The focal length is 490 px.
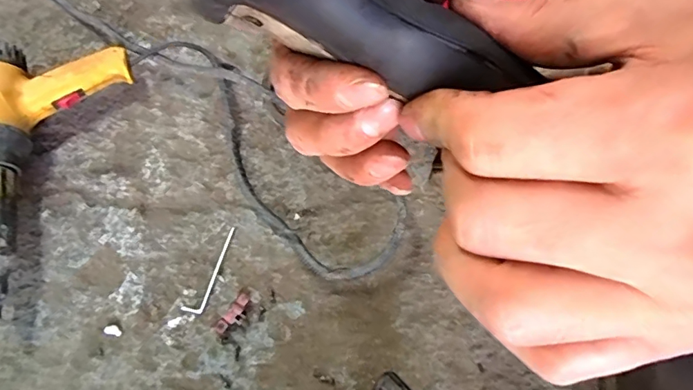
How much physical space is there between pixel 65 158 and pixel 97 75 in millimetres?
95

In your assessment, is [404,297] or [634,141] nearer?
[634,141]

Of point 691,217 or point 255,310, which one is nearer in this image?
point 691,217

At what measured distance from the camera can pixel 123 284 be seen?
1.477 ft

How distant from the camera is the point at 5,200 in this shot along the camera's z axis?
44.6 centimetres

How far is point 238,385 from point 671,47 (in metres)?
0.391

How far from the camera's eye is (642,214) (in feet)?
0.361

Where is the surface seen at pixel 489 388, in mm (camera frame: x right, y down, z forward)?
(120, 163, 418)

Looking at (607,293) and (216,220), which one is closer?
(607,293)

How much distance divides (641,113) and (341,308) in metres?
0.367

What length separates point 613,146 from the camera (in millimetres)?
108

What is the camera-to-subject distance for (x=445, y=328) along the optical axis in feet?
1.431

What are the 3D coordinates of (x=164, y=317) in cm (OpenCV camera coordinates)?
(-16.2, 10.9, 43.9)

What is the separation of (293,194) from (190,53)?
228 mm

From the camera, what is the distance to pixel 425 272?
18.14 inches

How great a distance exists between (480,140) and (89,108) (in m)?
0.531

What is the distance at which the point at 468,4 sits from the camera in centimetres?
15.7

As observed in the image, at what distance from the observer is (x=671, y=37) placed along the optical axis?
0.127m

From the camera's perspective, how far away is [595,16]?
141 mm

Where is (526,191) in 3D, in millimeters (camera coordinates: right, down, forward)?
(46, -1, 124)

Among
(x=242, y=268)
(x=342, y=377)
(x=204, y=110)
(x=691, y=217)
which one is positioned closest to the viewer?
(x=691, y=217)

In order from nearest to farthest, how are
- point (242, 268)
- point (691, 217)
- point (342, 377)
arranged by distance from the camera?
point (691, 217) < point (342, 377) < point (242, 268)

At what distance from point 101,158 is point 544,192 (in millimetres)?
500
